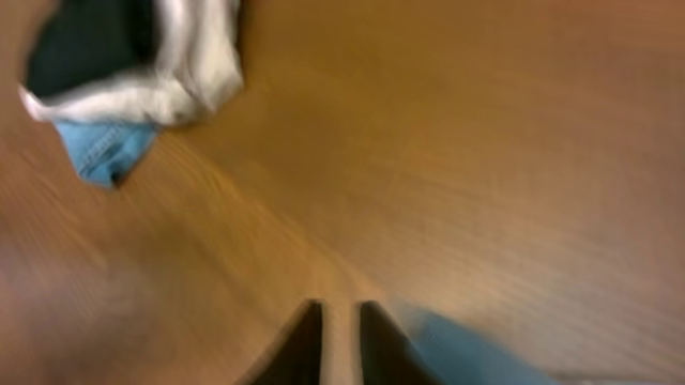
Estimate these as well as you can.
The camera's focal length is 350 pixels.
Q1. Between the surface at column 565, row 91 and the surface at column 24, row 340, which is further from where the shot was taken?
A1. surface at column 24, row 340

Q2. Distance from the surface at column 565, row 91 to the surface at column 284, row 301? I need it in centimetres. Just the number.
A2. 30.1

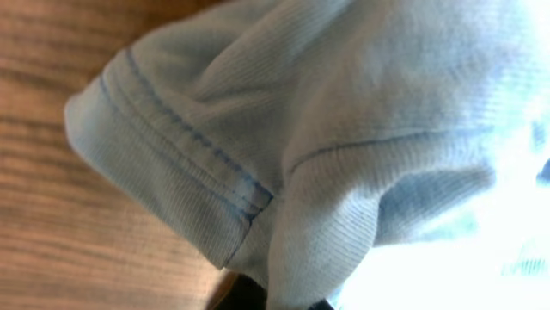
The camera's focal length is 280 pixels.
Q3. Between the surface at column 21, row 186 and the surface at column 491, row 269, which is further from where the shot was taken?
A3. surface at column 491, row 269

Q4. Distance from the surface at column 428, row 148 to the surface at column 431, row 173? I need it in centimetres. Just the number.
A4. 1.2

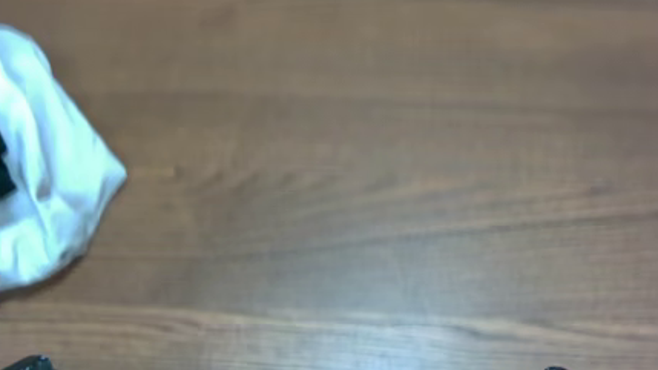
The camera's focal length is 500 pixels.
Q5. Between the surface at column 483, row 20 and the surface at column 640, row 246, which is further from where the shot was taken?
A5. surface at column 483, row 20

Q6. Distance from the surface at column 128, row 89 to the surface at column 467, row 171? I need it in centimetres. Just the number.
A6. 31.4

